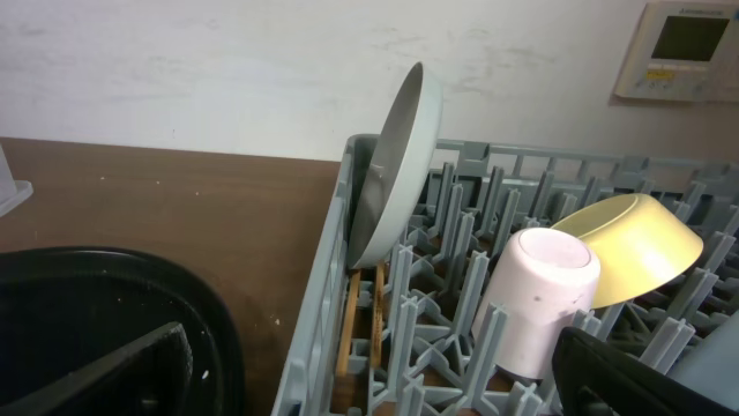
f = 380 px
> Work out how far left or right the grey plastic dishwasher rack at (483,201) is from the claw. A rough figure will do.
0.14 m right
> If the gripper moves 0.2 m in the direction it points, is it still short of the grey plastic dishwasher rack at (483,201), or not? True or false?
true
